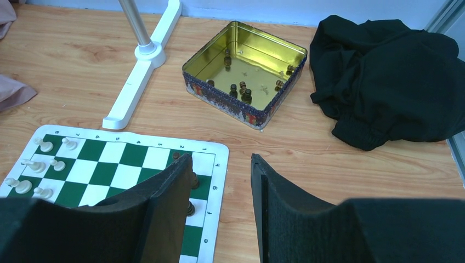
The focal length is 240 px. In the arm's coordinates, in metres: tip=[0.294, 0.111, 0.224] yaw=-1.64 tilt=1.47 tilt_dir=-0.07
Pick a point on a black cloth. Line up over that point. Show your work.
Black cloth: pixel (388, 68)
Spot straight below the gripper: (227, 230)
Error right in the picture ≈ 0.229 m
Error up in the picture ≈ 0.191 m
Picture right, in the arm's axes = (cos(yaw), sin(yaw)) = (cos(-1.64), sin(-1.64)) = (-0.069, -0.998)
Picture up, in the arm's axes = (-sin(yaw), cos(yaw)) = (0.998, -0.069)
Move = error right * picture right + error up * picture up = 0.229 * (-0.069, -0.998) + 0.191 * (0.998, -0.069) = (0.175, -0.242) m
Target = tip + move = (0.294, 0.111) + (0.175, -0.242) = (0.469, -0.131) m
Distance to move = sqrt(0.175^2 + (-0.242)^2) = 0.299 m
Lined up to begin with (within 0.02 m)? 0.299 >= 0.02, so no
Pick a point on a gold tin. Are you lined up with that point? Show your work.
Gold tin: pixel (247, 57)
Spot straight below the gripper: (227, 230)
Error right in the picture ≈ 0.039 m
Error up in the picture ≈ 0.335 m
Picture right, in the arm's axes = (cos(yaw), sin(yaw)) = (cos(-1.64), sin(-1.64)) = (-0.069, -0.998)
Picture up, in the arm's axes = (-sin(yaw), cos(yaw)) = (0.998, -0.069)
Move = error right * picture right + error up * picture up = 0.039 * (-0.069, -0.998) + 0.335 * (0.998, -0.069) = (0.332, -0.062) m
Target = tip + move = (0.294, 0.111) + (0.332, -0.062) = (0.626, 0.049) m
Distance to move = sqrt(0.332^2 + (-0.062)^2) = 0.338 m
Lined up (within 0.02 m)? 0.338 >= 0.02, so no
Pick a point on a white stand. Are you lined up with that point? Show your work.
White stand: pixel (149, 52)
Spot straight below the gripper: (227, 230)
Error right in the picture ≈ -0.155 m
Error up in the picture ≈ 0.318 m
Picture right, in the arm's axes = (cos(yaw), sin(yaw)) = (cos(-1.64), sin(-1.64)) = (-0.069, -0.998)
Picture up, in the arm's axes = (-sin(yaw), cos(yaw)) = (0.998, -0.069)
Move = error right * picture right + error up * picture up = -0.155 * (-0.069, -0.998) + 0.318 * (0.998, -0.069) = (0.328, 0.133) m
Target = tip + move = (0.294, 0.111) + (0.328, 0.133) = (0.622, 0.244) m
Distance to move = sqrt(0.328^2 + 0.133^2) = 0.354 m
Lined up (within 0.02 m)? 0.354 >= 0.02, so no
